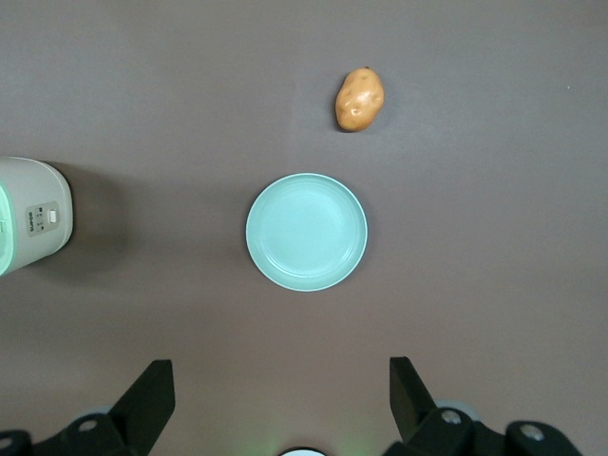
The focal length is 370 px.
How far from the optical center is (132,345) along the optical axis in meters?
0.67

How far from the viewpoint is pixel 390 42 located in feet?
1.84

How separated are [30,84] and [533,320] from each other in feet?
3.08

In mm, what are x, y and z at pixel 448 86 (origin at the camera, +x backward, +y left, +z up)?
(-575, -222, 224)

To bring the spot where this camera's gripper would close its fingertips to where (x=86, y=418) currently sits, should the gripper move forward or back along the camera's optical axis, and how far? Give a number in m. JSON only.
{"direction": "back", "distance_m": 0.059}

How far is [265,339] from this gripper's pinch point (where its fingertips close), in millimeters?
537

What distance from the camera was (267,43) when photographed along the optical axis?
56.1 centimetres

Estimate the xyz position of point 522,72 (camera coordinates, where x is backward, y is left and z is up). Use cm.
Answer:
(-57.0, -33.6, 24.6)

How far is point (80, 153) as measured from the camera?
1.955ft

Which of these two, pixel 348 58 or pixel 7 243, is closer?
pixel 7 243

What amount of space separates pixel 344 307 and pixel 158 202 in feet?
1.21

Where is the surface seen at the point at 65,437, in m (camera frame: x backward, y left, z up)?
(-0.090, 0.060, -0.052)

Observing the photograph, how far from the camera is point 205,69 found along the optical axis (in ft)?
1.87

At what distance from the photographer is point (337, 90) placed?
0.58 metres

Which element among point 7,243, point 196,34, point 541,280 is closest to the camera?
point 7,243

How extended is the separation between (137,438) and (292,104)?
53.9 cm

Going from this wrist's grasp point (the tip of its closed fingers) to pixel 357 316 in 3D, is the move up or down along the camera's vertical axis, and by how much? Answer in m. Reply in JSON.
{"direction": "down", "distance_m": 0.105}

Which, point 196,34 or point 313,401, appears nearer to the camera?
point 196,34

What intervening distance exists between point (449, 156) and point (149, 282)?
55.6cm

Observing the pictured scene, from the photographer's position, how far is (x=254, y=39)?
0.56m

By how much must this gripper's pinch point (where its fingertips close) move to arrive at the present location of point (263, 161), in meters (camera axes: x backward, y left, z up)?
(-0.444, 0.063, 0.164)

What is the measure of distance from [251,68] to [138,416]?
21.79 inches

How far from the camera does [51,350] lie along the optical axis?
0.67 m

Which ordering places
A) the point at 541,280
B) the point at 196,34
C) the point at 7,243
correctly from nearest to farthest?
the point at 7,243, the point at 196,34, the point at 541,280

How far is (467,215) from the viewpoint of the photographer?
0.62 meters

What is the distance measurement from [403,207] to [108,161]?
1.621 feet

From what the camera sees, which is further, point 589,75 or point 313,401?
point 313,401
